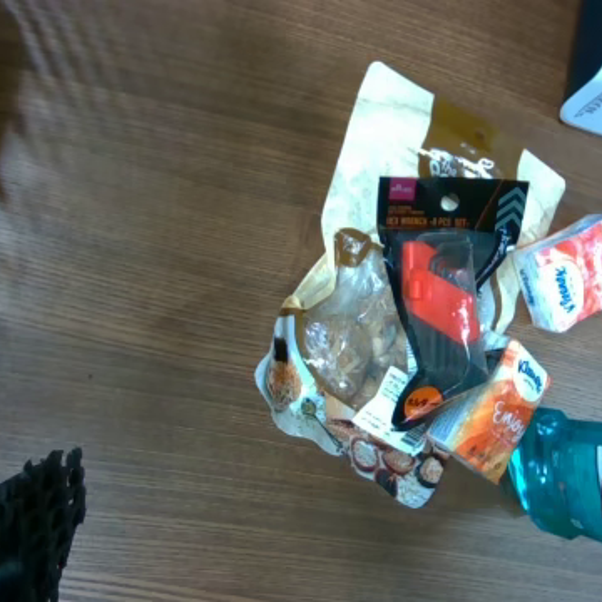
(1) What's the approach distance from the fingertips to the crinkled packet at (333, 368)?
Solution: Around 17.5 cm.
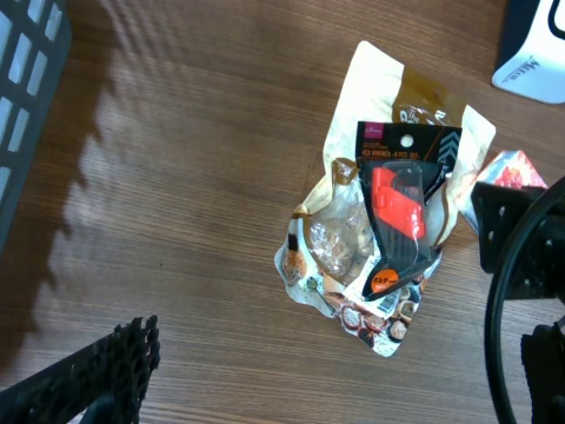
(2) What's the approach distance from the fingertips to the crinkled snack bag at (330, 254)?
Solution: Around 17.5 cm.
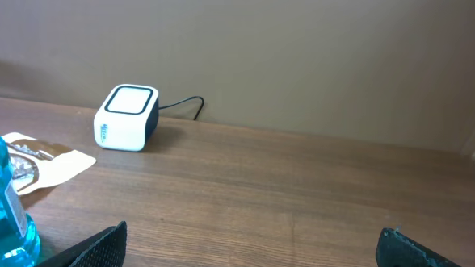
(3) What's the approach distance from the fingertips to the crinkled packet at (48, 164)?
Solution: Around 26.6 cm.
